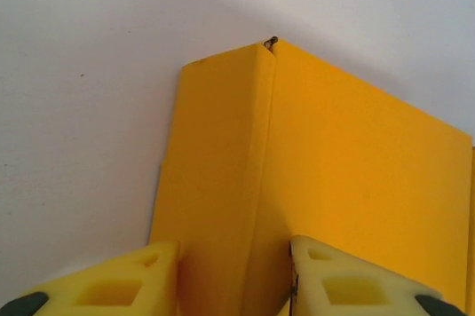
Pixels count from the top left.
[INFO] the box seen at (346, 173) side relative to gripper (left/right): Right
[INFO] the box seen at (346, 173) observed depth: 4 inches
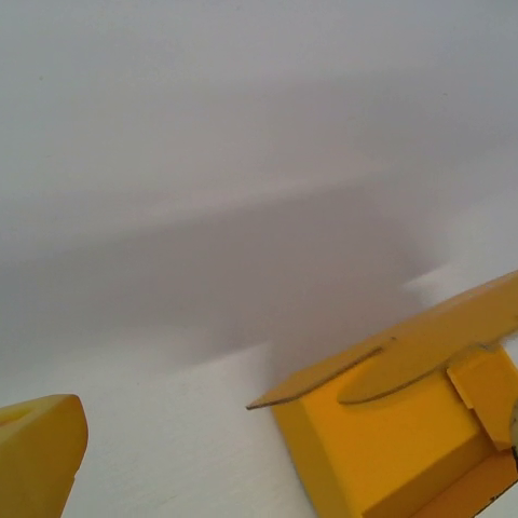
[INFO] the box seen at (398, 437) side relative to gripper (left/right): Right
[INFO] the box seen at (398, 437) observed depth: 11 inches
